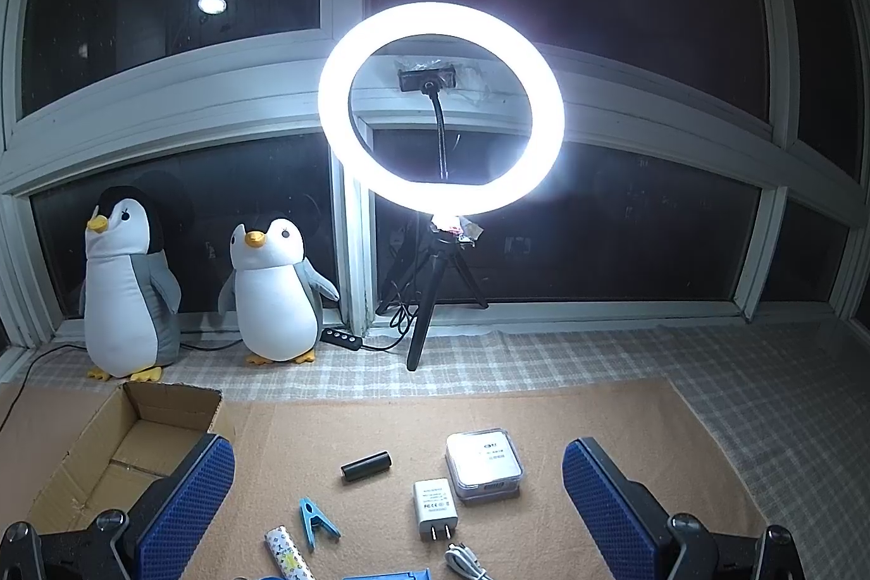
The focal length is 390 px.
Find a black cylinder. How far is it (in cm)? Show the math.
Location: (366, 465)
Opposite edges: (341, 477), (391, 458)
Span in the image = sqrt((391 - 341)^2 + (477 - 458)^2) = 53 px
Real span ≈ 5.5 cm
Distance from the camera = focal length * real span / span in the image = 390 * 5.5 / 53 = 40.5 cm
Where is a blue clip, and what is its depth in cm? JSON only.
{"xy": [315, 520], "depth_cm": 33.3}
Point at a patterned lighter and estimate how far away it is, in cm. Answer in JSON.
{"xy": [291, 562], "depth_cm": 28.9}
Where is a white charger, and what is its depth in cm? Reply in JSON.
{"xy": [434, 510], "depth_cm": 33.0}
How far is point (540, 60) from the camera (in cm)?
27.7
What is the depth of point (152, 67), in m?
0.380
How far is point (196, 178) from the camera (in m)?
0.527
